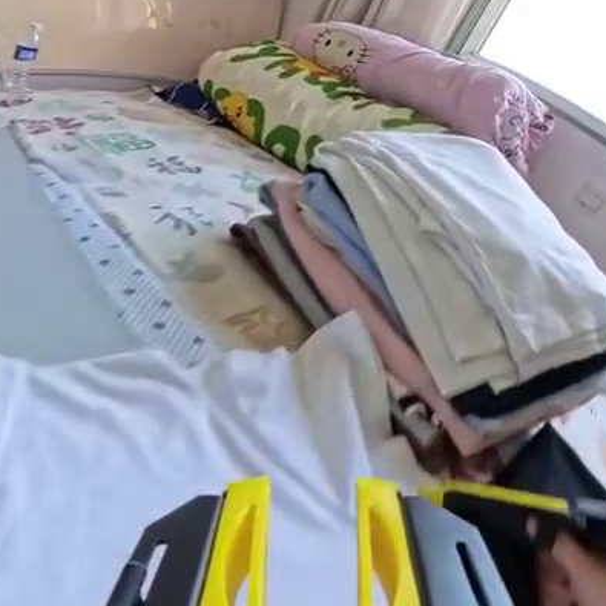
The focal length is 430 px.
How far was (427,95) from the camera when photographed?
3.740 feet

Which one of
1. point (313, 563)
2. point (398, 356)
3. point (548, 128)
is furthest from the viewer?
point (548, 128)

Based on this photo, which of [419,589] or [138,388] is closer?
[419,589]

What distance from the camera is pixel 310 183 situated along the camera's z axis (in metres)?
0.529

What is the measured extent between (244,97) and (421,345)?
1152 millimetres

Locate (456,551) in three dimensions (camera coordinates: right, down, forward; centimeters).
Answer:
(3.4, 5.2, 7.9)

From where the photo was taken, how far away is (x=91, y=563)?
0.183m

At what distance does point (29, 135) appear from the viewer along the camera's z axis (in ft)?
2.736

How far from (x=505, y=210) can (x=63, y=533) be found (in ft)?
1.672

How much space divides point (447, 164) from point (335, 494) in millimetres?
424

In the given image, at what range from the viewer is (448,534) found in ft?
0.278

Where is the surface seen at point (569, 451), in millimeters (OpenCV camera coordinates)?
(338, 160, 458)

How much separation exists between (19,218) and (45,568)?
0.469 m

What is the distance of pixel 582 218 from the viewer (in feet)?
4.270

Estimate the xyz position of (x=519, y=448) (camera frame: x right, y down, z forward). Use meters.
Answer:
(0.242, 0.145, 0.423)

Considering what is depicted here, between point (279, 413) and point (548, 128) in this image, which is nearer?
point (279, 413)

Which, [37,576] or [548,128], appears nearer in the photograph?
[37,576]

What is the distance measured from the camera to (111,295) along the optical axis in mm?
412

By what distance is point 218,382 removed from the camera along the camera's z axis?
0.341 metres

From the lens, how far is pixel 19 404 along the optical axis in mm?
256

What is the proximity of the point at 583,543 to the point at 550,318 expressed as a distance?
0.224 meters

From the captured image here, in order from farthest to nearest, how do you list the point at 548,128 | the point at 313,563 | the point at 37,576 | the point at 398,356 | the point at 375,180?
the point at 548,128
the point at 375,180
the point at 398,356
the point at 313,563
the point at 37,576

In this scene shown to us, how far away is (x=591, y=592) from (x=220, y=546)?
0.913 ft
